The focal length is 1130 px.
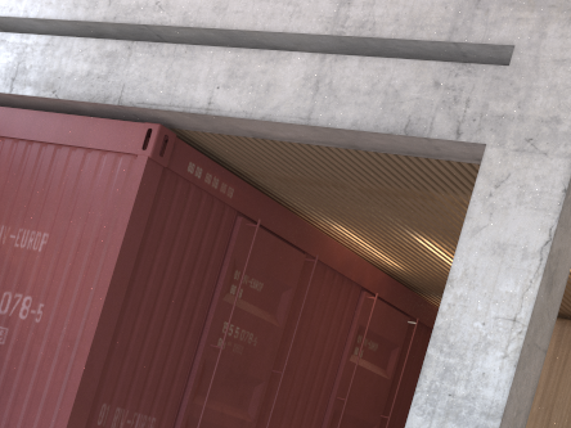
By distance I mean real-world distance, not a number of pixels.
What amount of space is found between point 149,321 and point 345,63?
7.41 ft

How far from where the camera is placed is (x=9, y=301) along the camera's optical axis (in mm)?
7939

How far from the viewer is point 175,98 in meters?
7.53

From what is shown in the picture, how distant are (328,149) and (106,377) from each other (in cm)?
209

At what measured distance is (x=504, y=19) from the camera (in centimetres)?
637

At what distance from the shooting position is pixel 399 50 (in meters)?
6.89

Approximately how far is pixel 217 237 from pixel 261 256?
487 millimetres

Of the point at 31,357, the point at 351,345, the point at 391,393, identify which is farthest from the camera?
the point at 391,393

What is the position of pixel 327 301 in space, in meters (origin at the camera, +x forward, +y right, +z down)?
(9.53, 0.35, 0.72)

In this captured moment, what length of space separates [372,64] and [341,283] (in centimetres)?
323

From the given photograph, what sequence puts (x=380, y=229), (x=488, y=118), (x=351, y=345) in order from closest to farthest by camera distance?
(x=488, y=118) → (x=380, y=229) → (x=351, y=345)

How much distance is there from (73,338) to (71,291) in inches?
13.2

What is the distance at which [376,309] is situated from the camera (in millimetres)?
10082

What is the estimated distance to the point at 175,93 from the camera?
7542mm

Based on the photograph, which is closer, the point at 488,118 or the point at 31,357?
the point at 488,118

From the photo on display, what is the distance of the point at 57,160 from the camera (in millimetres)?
8120

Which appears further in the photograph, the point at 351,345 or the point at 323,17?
the point at 351,345

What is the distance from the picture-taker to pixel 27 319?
7779 millimetres

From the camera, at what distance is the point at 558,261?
5860mm

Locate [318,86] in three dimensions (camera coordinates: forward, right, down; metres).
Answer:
(6.93, 0.20, -0.73)

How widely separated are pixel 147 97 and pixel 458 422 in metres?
3.19

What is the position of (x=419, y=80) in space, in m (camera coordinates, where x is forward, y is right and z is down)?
(6.54, 0.76, -0.73)

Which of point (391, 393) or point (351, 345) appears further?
point (391, 393)
